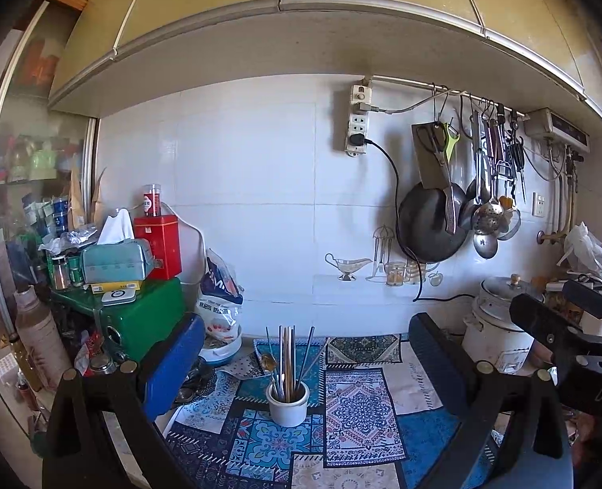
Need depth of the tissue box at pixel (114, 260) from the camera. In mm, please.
Around 519 mm.

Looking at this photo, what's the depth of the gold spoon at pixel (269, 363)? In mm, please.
About 501 mm.

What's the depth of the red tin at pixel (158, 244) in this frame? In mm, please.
644 mm from the camera.

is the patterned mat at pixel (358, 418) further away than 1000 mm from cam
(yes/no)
No

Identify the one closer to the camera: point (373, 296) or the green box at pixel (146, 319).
The green box at pixel (146, 319) is the nearer one.

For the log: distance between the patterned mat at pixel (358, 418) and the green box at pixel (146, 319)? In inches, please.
About 22.9 in apart.

